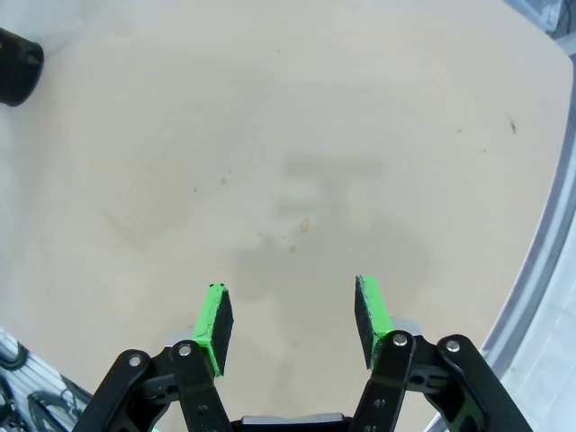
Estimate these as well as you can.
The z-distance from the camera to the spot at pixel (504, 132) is 10.0in.
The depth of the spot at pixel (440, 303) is 10.8in.
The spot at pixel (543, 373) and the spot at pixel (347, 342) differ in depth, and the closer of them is the spot at pixel (347, 342).
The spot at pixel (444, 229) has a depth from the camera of 10.5in.
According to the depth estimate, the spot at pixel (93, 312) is 11.2in from the camera.
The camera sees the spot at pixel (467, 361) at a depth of 3.3in.
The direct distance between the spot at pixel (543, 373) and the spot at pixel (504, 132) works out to 22.1in.
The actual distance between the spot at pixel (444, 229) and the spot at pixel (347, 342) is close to 5.2in.
